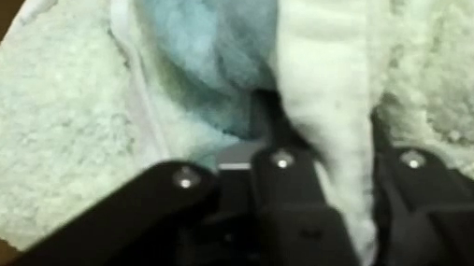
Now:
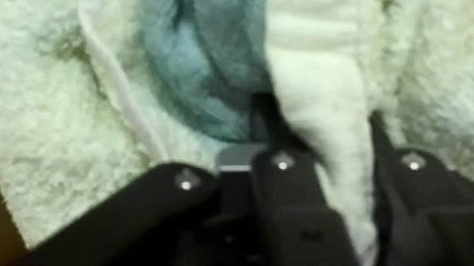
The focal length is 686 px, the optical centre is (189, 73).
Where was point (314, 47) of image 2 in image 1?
moved
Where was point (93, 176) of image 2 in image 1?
hidden
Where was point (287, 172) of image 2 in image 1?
on the gripper
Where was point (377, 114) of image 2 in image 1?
moved
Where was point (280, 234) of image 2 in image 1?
on the gripper
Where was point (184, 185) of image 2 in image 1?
on the gripper
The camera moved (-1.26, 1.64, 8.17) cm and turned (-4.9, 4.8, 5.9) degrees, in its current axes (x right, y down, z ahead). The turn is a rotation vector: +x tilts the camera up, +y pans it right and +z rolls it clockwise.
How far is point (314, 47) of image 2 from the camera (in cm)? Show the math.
Match in image 1: it moved, so can't triangulate
Estimated depth ≈ 12.7 cm
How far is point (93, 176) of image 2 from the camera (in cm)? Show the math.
Match in image 1: hidden, so can't triangulate
Estimated depth ≈ 15.6 cm
